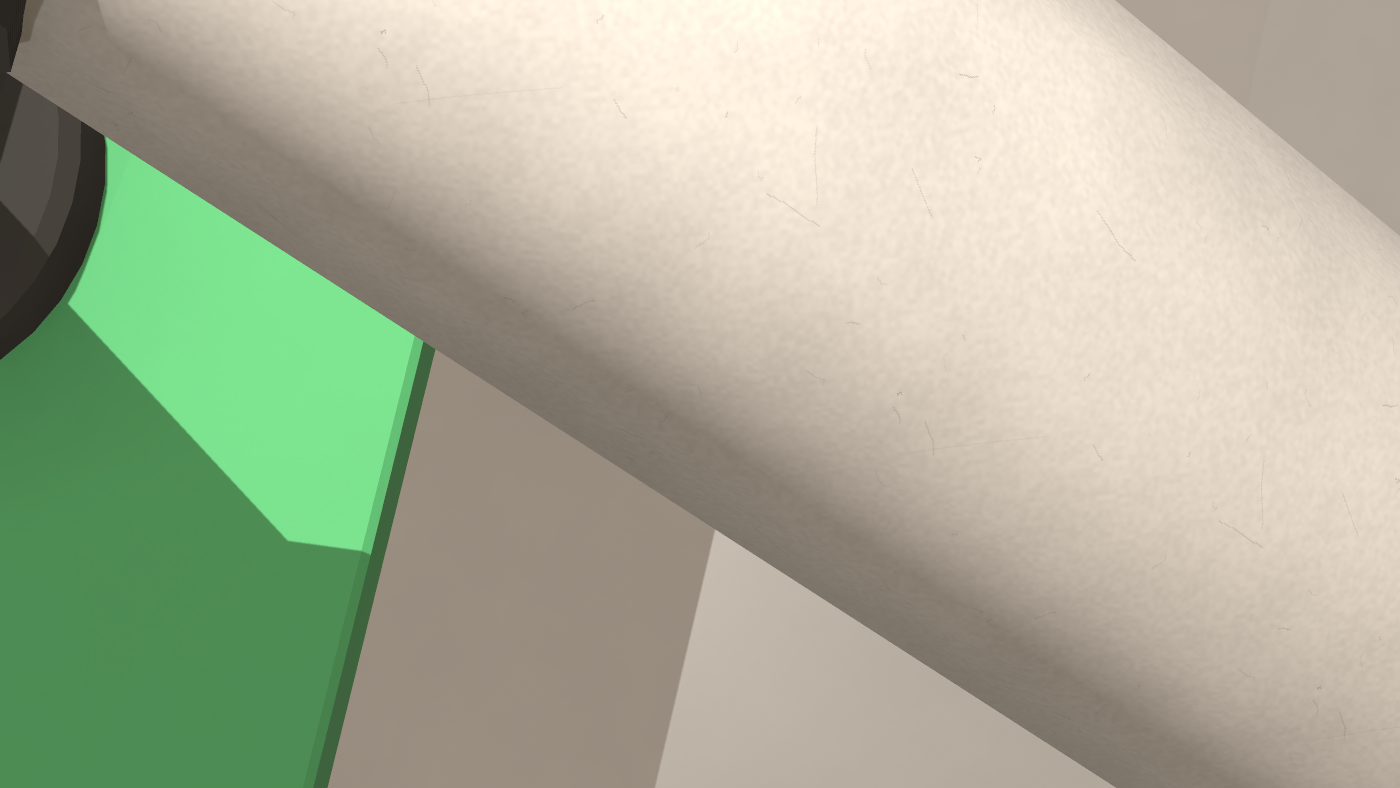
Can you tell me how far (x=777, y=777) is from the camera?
1.54 metres

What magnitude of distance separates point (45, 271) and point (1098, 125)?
430 millimetres

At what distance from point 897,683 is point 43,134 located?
0.95 metres

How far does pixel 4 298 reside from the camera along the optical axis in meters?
0.65

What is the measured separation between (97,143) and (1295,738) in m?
0.44

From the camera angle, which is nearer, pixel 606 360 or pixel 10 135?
pixel 606 360

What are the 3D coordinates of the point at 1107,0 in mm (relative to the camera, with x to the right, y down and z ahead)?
(37, -36, 281)

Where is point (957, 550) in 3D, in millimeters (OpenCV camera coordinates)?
(23, 14, 275)

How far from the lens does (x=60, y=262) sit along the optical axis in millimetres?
666

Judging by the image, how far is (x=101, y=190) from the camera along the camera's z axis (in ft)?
2.24

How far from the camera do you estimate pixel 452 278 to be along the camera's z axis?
25.4 centimetres

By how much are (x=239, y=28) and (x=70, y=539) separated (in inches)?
18.18

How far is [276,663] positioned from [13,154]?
12.5cm

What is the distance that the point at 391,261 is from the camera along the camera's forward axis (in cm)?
25.3

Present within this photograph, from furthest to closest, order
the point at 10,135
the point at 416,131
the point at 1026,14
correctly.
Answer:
the point at 10,135
the point at 1026,14
the point at 416,131

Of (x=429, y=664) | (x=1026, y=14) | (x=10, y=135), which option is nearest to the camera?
(x=1026, y=14)

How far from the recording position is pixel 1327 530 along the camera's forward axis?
28.1 cm

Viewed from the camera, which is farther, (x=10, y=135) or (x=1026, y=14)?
(x=10, y=135)

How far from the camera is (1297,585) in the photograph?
28.2 cm

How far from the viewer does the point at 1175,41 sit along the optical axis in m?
1.59

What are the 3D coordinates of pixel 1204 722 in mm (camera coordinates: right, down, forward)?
(48, 31, 292)

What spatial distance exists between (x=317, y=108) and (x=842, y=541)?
0.218 feet
